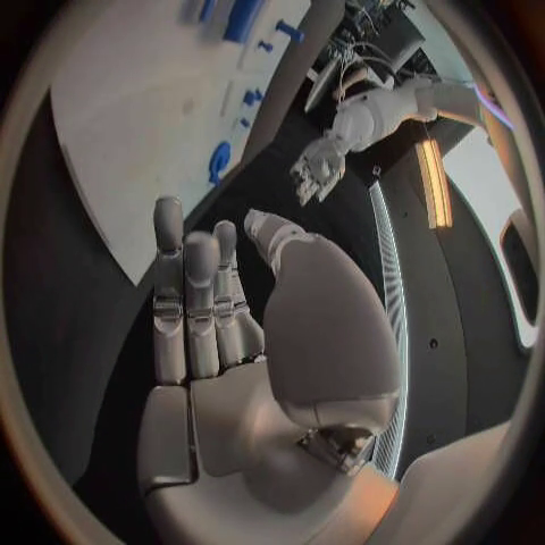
**Please determine whether the spot at (136, 267) is closer to the camera than the spot at (234, 143). Answer yes or no.**
yes

**Which is the more faraway one, the spot at (201, 208) or the spot at (135, 283)?**
spot at (201, 208)

**Check: the spot at (186, 159) nearer than 10 cm to camera? Answer yes or no.**
no

**What's the z-distance of the spot at (137, 224) from the camera? I need it in cm. Digits only.**
14.8

